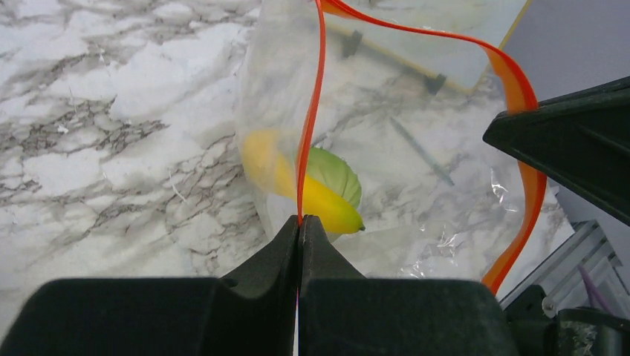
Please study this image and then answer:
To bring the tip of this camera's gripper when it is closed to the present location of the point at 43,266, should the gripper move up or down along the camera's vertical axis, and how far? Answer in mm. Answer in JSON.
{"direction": "down", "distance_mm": 53}

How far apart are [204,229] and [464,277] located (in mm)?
348

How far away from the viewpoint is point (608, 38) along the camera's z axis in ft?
1.557

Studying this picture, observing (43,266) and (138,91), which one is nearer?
(43,266)

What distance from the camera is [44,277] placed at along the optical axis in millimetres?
269

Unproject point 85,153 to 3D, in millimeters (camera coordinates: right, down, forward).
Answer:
(-222, -27, 304)

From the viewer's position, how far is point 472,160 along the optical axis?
51.0cm

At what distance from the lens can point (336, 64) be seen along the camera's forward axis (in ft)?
1.490

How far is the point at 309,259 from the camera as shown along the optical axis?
0.299 ft

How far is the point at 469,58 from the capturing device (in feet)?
1.580

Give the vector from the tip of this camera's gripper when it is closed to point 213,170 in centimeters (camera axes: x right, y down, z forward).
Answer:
(-10.6, -3.1, 19.8)

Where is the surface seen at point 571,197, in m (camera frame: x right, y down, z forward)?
(0.467, 0.029, 0.586)

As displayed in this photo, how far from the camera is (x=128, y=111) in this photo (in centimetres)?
32.9

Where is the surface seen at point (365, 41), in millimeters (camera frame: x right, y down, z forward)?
(66, -198, 452)

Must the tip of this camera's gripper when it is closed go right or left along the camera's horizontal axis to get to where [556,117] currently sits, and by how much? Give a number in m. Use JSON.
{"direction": "right", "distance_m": 0.110}

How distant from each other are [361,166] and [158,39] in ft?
0.931

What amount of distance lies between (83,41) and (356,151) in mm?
327

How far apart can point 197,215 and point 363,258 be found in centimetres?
19.7

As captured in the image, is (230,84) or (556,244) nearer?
(230,84)

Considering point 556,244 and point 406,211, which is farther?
point 556,244

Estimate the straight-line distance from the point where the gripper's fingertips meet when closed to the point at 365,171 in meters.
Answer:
0.286

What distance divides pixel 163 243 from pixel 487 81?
23.02 inches

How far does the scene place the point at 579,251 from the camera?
1.803 ft

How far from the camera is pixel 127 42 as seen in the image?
348 mm

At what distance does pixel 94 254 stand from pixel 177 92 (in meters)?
0.184

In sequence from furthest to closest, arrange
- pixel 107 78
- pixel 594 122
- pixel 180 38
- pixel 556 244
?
1. pixel 556 244
2. pixel 180 38
3. pixel 107 78
4. pixel 594 122

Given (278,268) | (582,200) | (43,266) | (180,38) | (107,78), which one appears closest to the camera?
(278,268)
